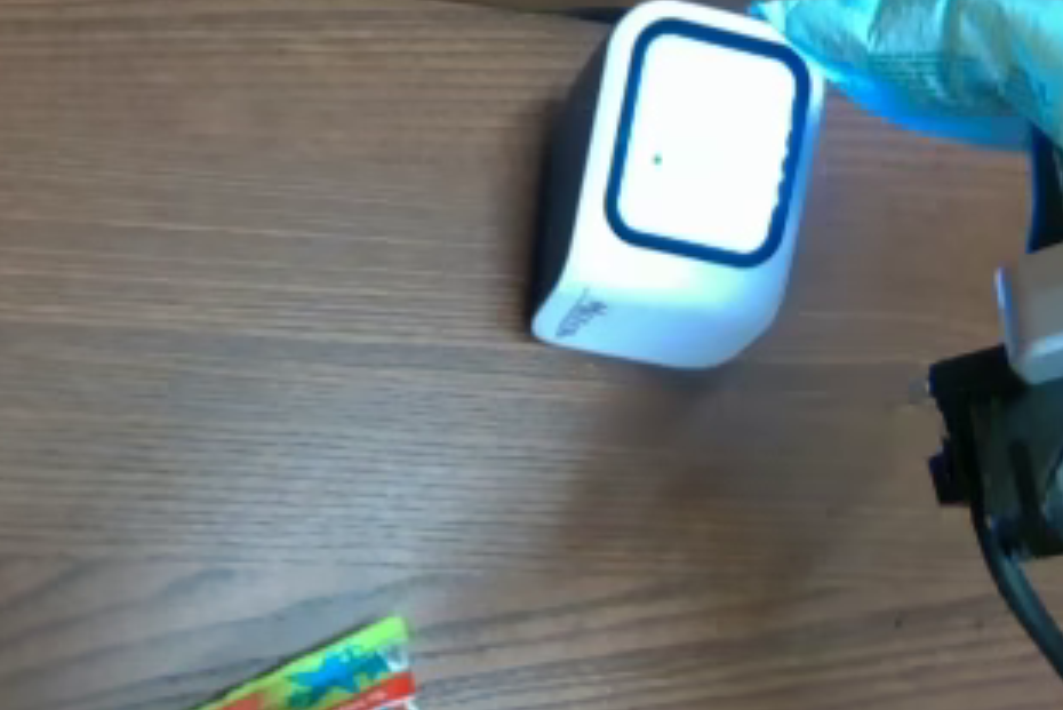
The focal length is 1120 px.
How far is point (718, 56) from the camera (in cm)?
41.4
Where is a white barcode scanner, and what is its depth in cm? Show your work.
Position in the image: (673, 186)
Edges: (641, 361), (707, 7)
Size in pixels = √((707 - 641)² + (361 - 7)²) = 360 px
Actual size ≈ 13.8 cm
Depth = focal length · actual size / size in pixels = 1120 · 13.8 / 360 = 42.9 cm
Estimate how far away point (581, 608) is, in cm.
44.2
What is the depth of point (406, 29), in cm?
48.9
